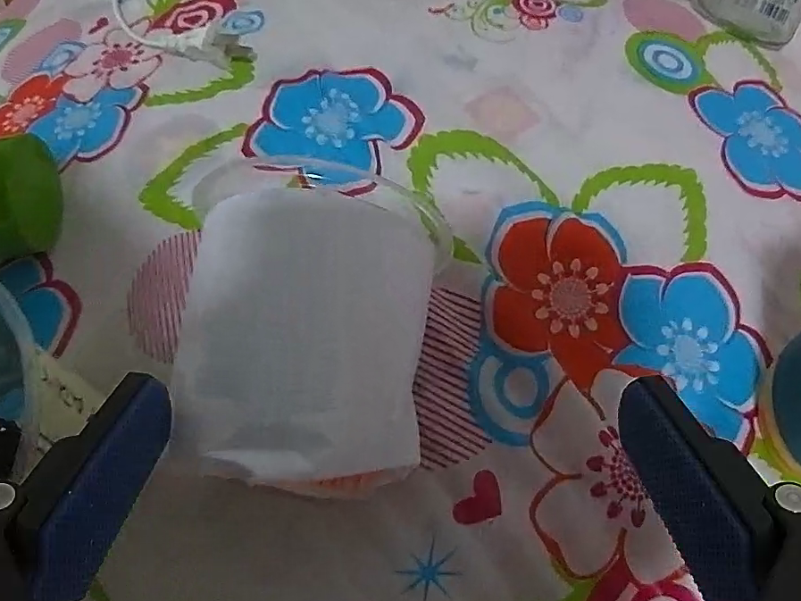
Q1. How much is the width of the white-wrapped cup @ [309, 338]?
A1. ~5.9 cm

